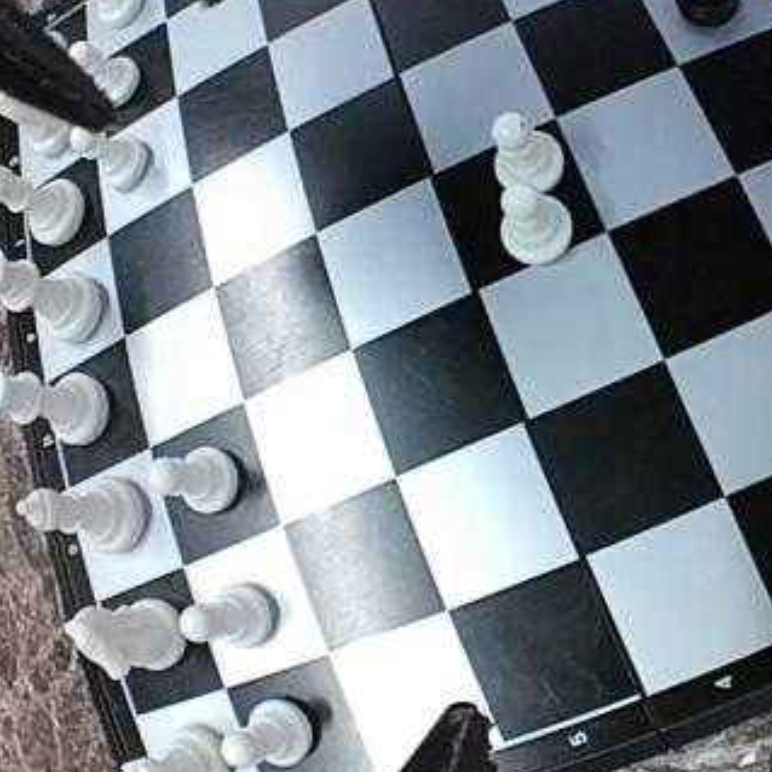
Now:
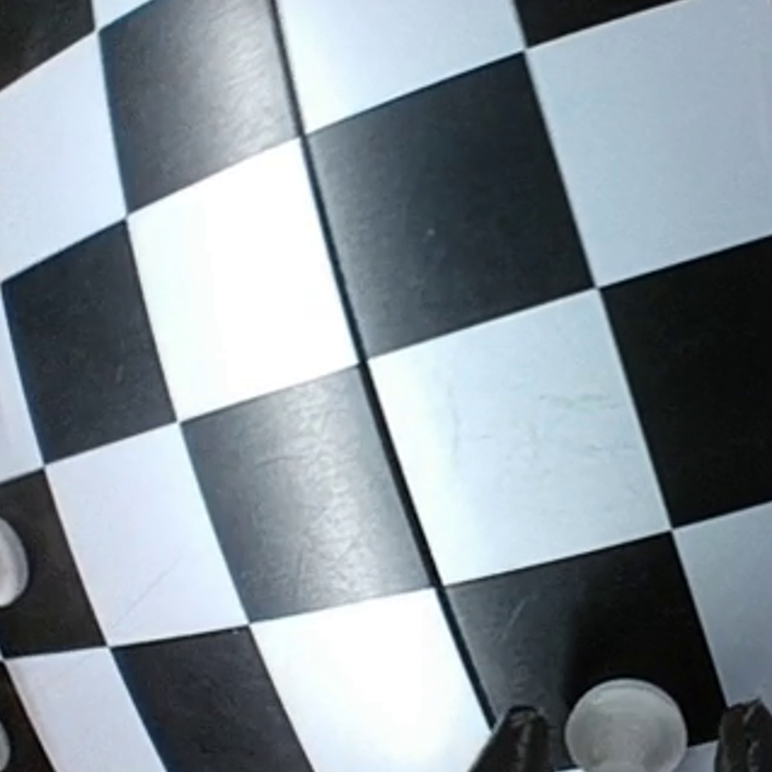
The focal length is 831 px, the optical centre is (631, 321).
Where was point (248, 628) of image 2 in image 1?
[315, 236]
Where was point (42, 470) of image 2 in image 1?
[190, 188]
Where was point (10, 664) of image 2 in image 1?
[129, 338]
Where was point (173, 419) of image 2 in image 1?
[285, 131]
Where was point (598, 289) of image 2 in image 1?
[513, 21]
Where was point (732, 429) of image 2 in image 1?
[581, 67]
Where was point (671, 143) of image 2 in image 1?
out of view
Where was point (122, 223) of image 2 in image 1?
[264, 48]
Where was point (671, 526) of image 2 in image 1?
[555, 116]
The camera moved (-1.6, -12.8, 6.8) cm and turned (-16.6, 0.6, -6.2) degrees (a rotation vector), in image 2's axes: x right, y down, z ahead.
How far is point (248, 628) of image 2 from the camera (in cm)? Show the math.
Same point in image 1: (315, 236)
Lens distortion: too large to triangulate
Estimated depth ≈ 10.9 cm
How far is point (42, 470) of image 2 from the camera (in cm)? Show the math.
Same point in image 1: (190, 188)
Lens distortion: too large to triangulate
Estimated depth ≈ 11.1 cm
